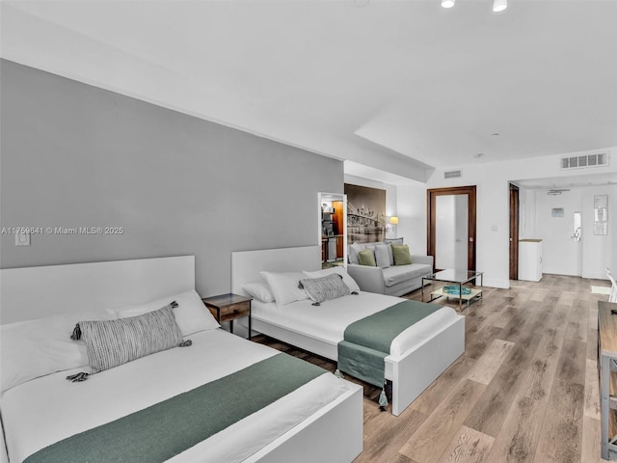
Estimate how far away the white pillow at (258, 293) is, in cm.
349.6
